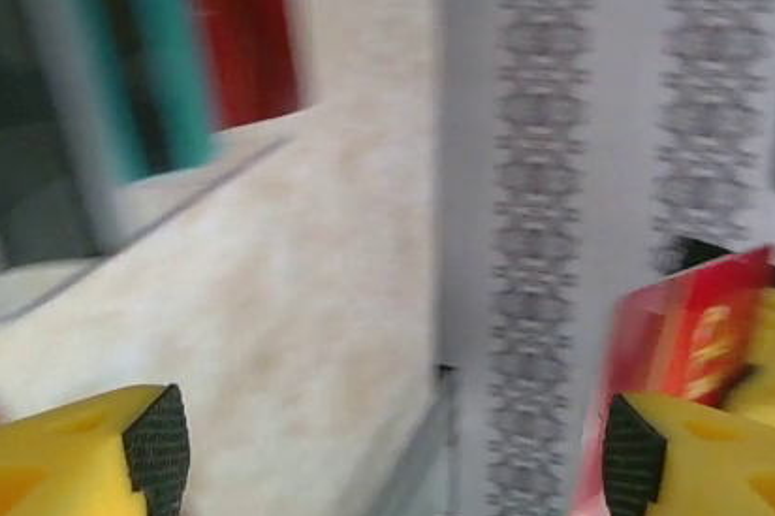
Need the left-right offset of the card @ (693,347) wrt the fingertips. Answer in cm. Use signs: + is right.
4.7
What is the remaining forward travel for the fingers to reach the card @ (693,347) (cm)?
2.3
